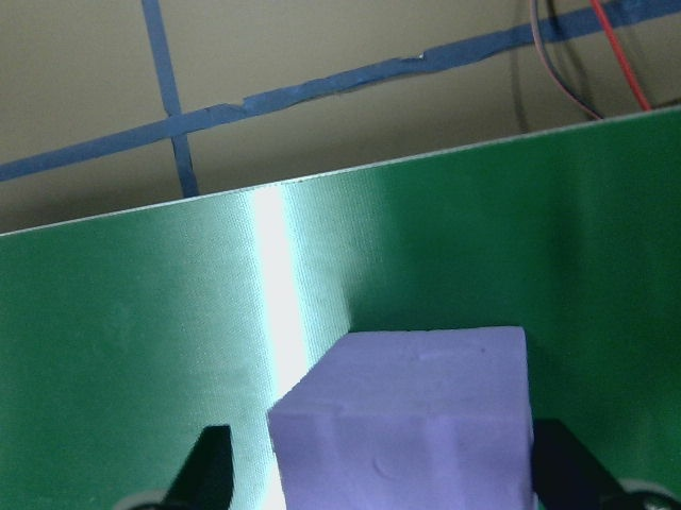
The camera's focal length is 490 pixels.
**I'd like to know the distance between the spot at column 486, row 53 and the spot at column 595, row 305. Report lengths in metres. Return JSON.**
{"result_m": 0.115}

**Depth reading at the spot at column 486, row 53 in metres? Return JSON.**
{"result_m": 0.203}

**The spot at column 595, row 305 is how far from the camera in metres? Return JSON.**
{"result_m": 0.145}

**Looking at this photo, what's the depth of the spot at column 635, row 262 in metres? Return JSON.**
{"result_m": 0.139}

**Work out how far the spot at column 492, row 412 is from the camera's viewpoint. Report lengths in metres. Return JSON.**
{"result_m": 0.111}

